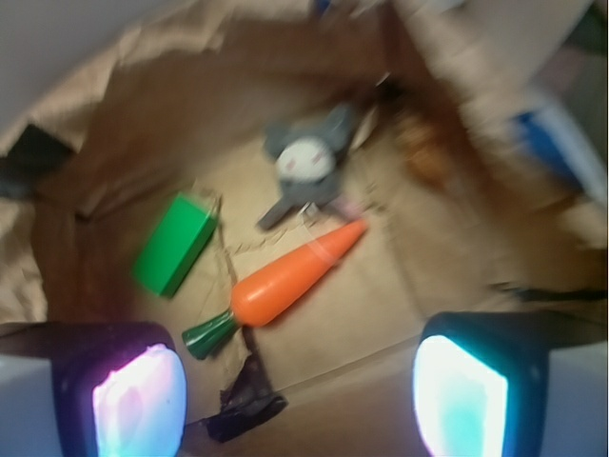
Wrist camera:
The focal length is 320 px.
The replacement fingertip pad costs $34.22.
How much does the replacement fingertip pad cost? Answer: $34.22
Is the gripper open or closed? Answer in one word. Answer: Open
closer to camera: point (222, 181) or point (535, 165)? Format: JSON Answer: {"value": "point (535, 165)"}
I want to know how far the creased brown paper located at (400, 276) is from the camera. (Unit: cm) Format: JSON Answer: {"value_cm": 20.5}
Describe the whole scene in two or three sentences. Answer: A gripper with two brightly glowing fingertips hovers over a creased brown surface. Below it lie an orange toy carrot, a green block-shaped object and a grey toy with a pale face. Dark scraps and blurry items are scattered around the edges.
Could you estimate how far the fuzzy grey plush located at (306, 161) is from the camera? (Unit: cm) Format: JSON Answer: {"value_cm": 19.0}
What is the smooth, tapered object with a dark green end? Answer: A toy carrot
